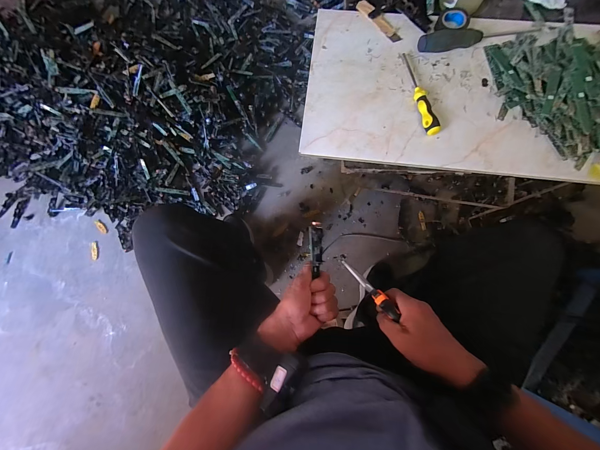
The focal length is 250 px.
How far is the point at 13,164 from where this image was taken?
852mm

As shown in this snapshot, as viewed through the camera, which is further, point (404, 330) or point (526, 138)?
point (526, 138)

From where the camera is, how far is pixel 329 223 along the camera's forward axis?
828mm

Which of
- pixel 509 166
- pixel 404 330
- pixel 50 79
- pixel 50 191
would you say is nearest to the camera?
pixel 404 330

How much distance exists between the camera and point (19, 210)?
848 millimetres

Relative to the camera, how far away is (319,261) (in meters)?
0.38

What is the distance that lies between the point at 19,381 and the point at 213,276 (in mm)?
815

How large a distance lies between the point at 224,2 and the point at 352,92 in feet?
2.89

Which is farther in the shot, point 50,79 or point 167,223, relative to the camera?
point 50,79

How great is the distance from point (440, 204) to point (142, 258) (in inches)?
32.75

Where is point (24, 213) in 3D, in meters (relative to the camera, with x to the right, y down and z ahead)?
(-0.926, -0.039, 0.849)

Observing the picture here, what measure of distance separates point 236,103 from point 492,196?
0.85 metres

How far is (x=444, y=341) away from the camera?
11.92 inches

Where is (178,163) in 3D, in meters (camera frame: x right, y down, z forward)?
(-0.406, -0.208, 0.846)

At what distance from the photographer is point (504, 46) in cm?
42.9

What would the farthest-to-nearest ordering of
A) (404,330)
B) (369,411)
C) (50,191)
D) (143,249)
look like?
(50,191) → (143,249) → (404,330) → (369,411)

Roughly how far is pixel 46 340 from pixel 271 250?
74.0 cm

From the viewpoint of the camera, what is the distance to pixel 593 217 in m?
0.78

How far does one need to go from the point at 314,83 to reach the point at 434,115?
0.20 meters

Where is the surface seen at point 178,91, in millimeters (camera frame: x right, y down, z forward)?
(-360, -395, 748)

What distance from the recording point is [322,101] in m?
0.43

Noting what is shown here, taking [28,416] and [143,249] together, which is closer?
[143,249]

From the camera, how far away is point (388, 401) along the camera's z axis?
0.29 m
